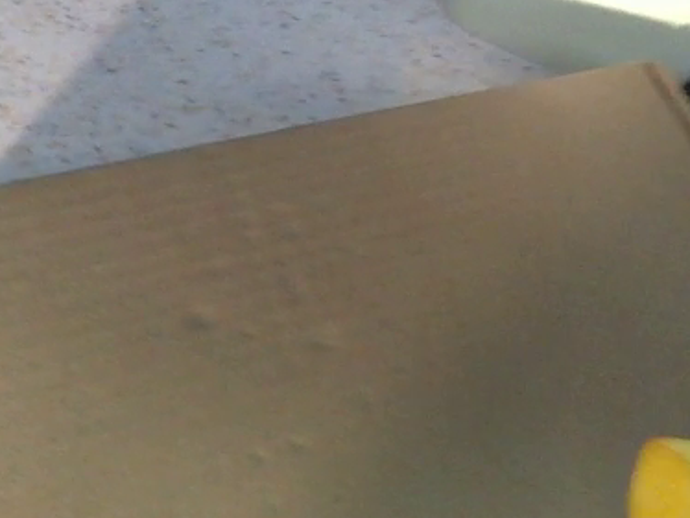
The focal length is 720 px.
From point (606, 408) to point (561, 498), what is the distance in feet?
0.09

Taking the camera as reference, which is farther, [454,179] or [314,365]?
[454,179]

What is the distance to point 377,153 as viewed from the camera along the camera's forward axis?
0.22 metres

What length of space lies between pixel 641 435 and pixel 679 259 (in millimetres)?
58

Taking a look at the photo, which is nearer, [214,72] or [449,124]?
[449,124]

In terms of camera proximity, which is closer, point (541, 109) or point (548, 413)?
point (548, 413)

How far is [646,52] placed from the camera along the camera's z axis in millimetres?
297

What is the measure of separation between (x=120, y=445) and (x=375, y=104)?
0.18 meters

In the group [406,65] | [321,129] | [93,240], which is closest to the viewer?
[93,240]

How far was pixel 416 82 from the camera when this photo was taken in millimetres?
309

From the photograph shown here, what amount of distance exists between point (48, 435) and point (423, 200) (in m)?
0.12

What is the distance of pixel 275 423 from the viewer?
184 mm

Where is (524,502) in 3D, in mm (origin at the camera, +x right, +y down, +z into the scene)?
(44, 60, 188)

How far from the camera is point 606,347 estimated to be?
21.1 cm

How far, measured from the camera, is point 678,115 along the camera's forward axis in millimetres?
255

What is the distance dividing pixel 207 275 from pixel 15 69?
0.15 meters

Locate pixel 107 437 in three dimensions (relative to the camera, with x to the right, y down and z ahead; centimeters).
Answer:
(-5.8, 4.4, 17.4)

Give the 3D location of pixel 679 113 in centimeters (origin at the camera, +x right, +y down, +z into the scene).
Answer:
(11.4, -5.0, 25.6)

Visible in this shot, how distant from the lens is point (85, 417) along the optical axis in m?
0.17

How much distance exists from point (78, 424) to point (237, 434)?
0.129 ft

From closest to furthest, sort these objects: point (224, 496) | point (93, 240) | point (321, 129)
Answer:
1. point (224, 496)
2. point (93, 240)
3. point (321, 129)

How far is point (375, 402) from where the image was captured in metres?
0.19

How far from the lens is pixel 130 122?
10.86 inches
